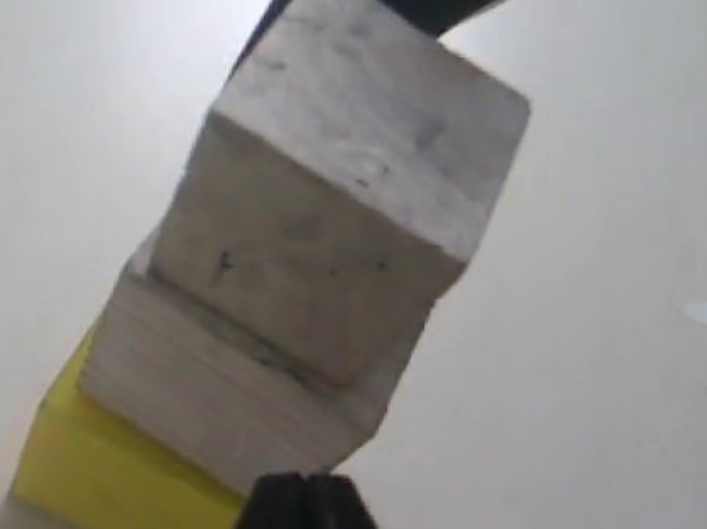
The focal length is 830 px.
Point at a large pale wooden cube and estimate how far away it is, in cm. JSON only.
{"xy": [357, 149], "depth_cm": 10.8}
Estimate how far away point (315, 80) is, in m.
0.111
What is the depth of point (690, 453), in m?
0.429
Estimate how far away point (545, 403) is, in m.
0.407
